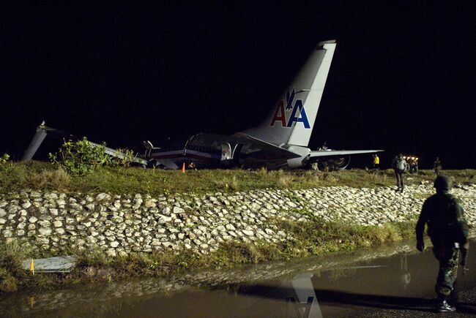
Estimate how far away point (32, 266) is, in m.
9.328
